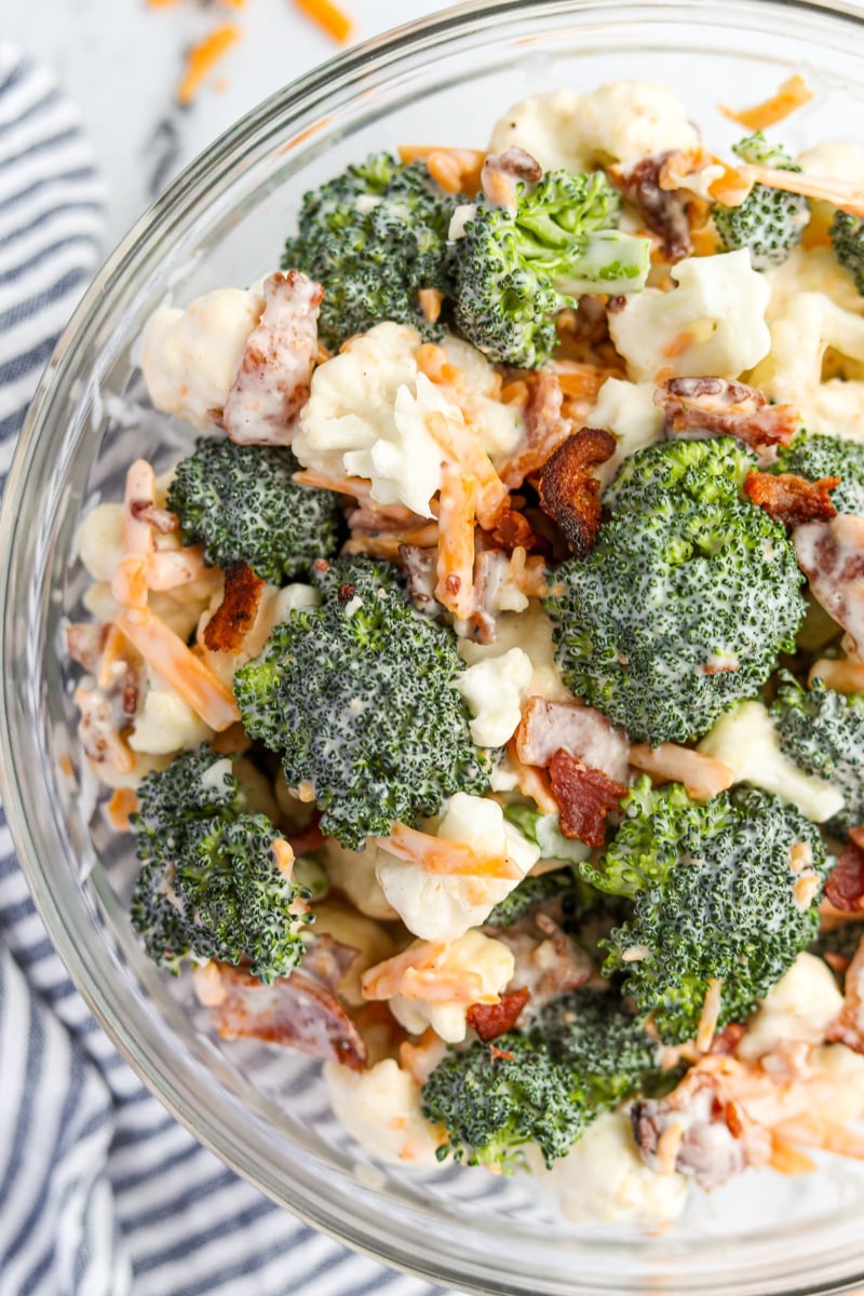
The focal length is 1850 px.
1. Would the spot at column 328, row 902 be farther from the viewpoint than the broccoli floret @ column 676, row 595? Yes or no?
yes
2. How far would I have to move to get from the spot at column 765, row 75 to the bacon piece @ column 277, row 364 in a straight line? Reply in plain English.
Measured in 3D, the distance from the spot at column 765, row 75 to the bacon piece @ column 277, row 364 is 12.3 centimeters.
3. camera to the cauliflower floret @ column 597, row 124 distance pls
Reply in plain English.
The distance between the camera and the cauliflower floret @ column 597, row 124 comes out to 31.1 centimeters.
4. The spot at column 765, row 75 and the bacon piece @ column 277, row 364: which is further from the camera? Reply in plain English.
As for the spot at column 765, row 75 and the bacon piece @ column 277, row 364, the farther away is the spot at column 765, row 75.
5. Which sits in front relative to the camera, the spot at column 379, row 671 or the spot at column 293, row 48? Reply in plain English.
Comparing the spot at column 379, row 671 with the spot at column 293, row 48, the nearer to the camera is the spot at column 379, row 671.
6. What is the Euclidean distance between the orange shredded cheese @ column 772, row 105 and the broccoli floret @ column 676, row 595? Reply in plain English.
The orange shredded cheese @ column 772, row 105 and the broccoli floret @ column 676, row 595 sit about 10.3 centimeters from each other.
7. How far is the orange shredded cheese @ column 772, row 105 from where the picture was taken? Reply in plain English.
The depth at the orange shredded cheese @ column 772, row 105 is 33.5 centimeters.
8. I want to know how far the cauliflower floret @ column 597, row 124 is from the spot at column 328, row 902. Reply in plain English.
In the real scene, the cauliflower floret @ column 597, row 124 and the spot at column 328, row 902 are separated by 14.4 centimeters, point to point.
